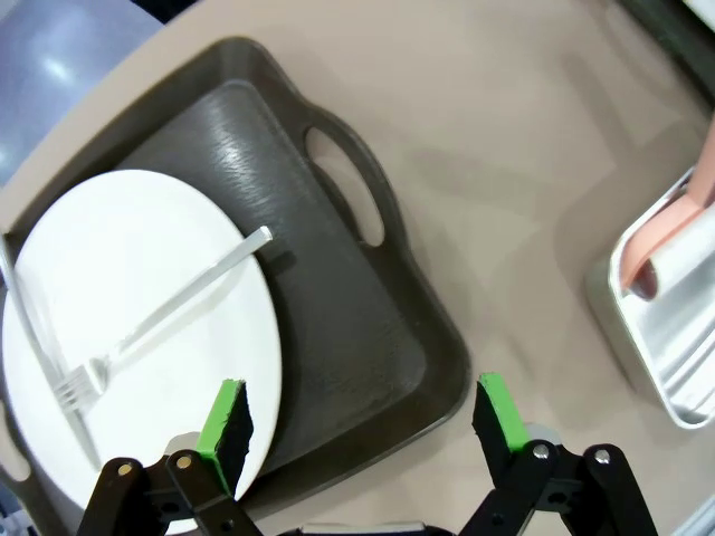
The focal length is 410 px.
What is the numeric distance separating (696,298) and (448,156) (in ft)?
0.680

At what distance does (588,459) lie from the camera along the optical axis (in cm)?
8.5

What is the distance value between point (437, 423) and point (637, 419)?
0.147 meters

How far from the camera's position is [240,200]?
255mm

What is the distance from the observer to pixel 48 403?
0.243 m

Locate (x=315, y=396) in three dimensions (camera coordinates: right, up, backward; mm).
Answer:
(-24, -74, -235)

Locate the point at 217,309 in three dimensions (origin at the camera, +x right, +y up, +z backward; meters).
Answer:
(-0.083, -0.021, -0.232)

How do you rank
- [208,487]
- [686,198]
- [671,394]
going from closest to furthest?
[208,487]
[686,198]
[671,394]

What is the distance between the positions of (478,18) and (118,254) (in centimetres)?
31.2

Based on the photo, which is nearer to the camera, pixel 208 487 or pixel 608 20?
pixel 208 487

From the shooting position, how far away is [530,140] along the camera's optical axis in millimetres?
241

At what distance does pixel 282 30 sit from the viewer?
269mm

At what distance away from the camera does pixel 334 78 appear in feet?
0.851

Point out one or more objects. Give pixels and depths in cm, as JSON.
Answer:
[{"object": "fork", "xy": [182, 297], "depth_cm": 23.8}, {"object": "plate", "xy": [143, 310], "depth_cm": 24.4}]

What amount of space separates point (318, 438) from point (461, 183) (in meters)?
0.179

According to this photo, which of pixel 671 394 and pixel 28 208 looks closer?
pixel 671 394

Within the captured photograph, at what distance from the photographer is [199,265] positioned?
236 mm

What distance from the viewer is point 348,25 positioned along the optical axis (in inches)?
10.39
